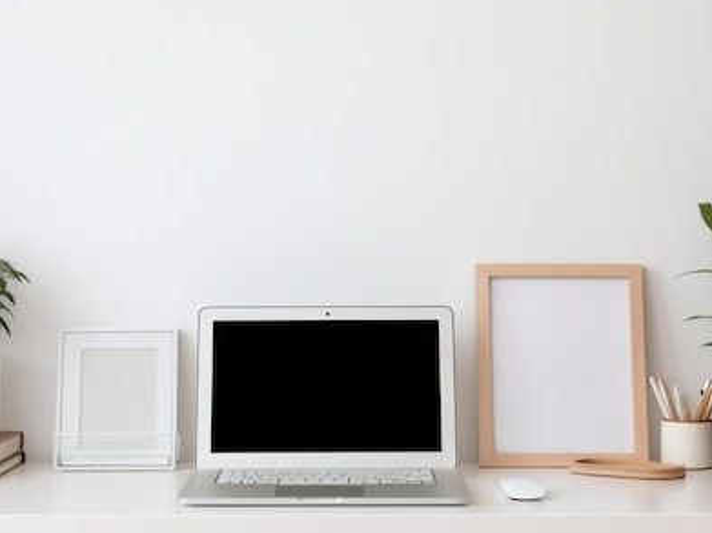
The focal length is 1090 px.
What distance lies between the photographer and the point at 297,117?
6.85 ft

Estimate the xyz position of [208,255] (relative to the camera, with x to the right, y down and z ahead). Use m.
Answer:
(-0.28, -0.02, 2.08)

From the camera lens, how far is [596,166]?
2099mm

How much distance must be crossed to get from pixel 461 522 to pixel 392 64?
0.91 m

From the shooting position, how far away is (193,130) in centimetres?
208

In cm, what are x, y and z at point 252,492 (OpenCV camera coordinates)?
(-16, 35, 171)

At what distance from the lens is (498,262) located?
209 centimetres

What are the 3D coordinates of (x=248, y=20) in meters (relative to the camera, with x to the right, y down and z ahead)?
(-0.21, -0.47, 2.09)

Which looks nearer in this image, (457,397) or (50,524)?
(50,524)

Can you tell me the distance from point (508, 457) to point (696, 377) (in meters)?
0.40

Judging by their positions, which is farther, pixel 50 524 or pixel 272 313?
pixel 272 313

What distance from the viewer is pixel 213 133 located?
2.08m

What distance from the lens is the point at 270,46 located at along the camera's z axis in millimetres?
2088

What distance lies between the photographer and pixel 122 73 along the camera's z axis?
6.84 feet

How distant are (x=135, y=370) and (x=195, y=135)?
0.46 m

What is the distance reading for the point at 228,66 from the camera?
2085mm

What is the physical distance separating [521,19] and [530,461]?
84cm

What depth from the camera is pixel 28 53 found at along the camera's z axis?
2.08 meters

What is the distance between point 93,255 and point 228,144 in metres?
0.33

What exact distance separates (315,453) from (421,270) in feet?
1.38
